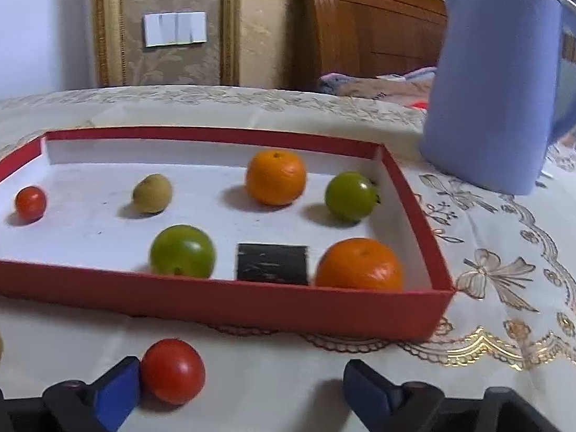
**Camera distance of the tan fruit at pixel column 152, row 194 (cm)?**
25.5 centimetres

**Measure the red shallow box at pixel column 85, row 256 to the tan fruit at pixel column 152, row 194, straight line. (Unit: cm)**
6.2 centimetres

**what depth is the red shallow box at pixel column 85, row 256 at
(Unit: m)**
0.229 metres

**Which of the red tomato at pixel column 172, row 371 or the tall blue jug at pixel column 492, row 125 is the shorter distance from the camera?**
The red tomato

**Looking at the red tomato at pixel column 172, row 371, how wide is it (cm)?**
2.5 centimetres

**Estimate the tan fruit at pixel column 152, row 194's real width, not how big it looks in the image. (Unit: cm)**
2.9 centimetres

